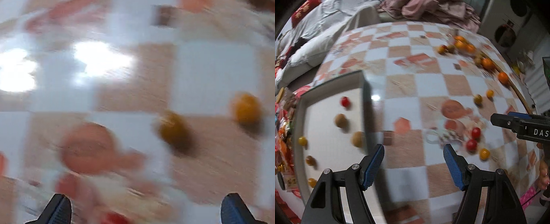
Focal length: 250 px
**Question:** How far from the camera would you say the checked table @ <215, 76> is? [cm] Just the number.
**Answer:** 18.4

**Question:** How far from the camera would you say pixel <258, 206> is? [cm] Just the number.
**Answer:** 14.6

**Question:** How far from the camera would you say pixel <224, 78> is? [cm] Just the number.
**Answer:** 18.2

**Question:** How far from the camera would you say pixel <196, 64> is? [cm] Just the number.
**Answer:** 19.1

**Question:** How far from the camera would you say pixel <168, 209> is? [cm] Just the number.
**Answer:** 16.2

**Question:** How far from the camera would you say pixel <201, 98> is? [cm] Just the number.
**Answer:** 18.1

